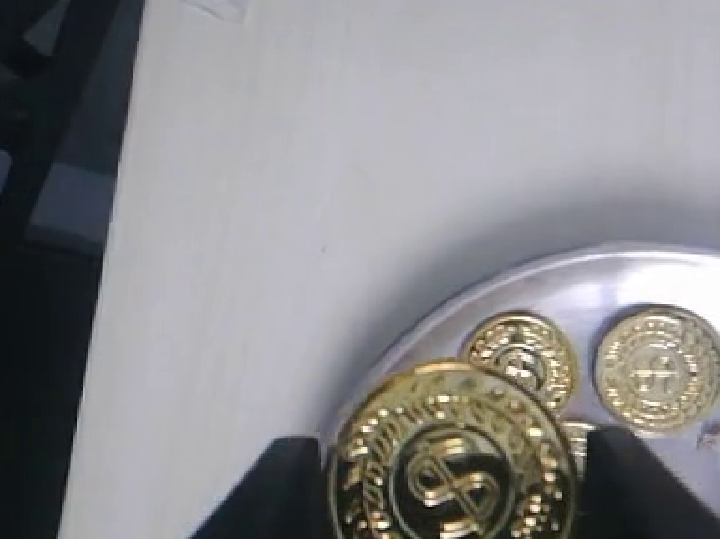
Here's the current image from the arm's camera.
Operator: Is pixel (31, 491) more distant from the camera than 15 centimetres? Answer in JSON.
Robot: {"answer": true}
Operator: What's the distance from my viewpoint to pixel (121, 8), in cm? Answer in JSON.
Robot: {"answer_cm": 32.4}
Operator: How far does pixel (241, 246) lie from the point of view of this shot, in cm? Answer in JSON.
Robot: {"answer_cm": 29.6}
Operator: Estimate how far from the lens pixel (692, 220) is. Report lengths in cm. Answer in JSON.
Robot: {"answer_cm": 27.8}
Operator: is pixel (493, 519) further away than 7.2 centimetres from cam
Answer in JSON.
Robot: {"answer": true}
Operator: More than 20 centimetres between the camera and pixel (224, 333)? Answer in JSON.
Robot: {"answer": true}
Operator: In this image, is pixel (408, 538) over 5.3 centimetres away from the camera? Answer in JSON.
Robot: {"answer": true}
